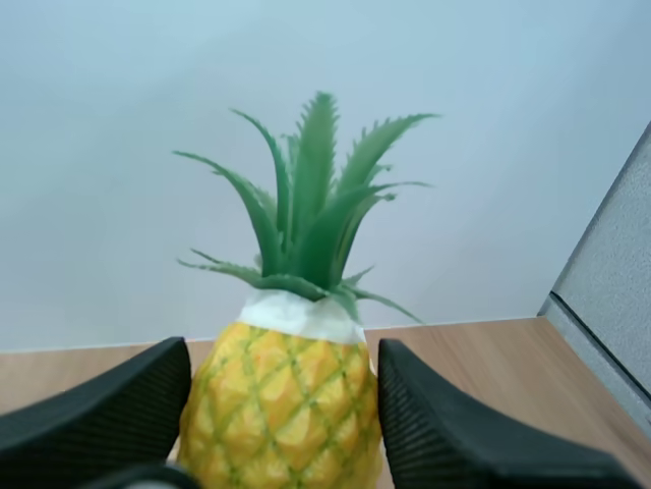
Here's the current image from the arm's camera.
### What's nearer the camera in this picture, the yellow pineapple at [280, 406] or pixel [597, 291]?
Pretty sure it's the yellow pineapple at [280, 406].

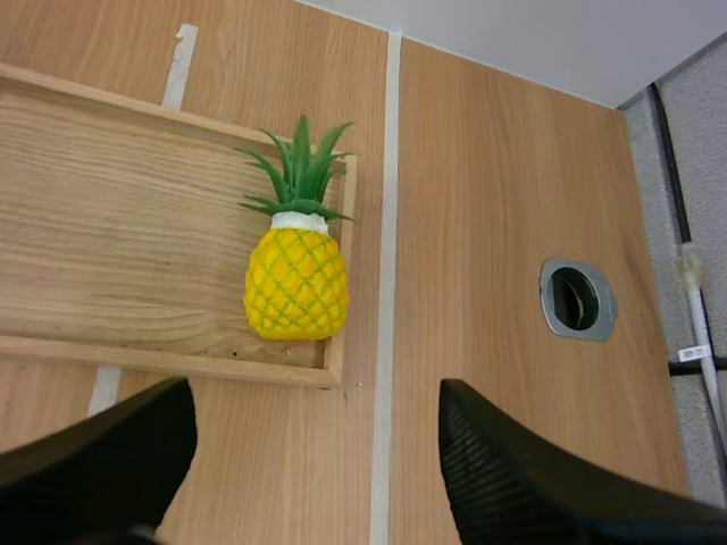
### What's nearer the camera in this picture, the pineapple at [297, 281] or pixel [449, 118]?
Pretty sure it's the pineapple at [297, 281].

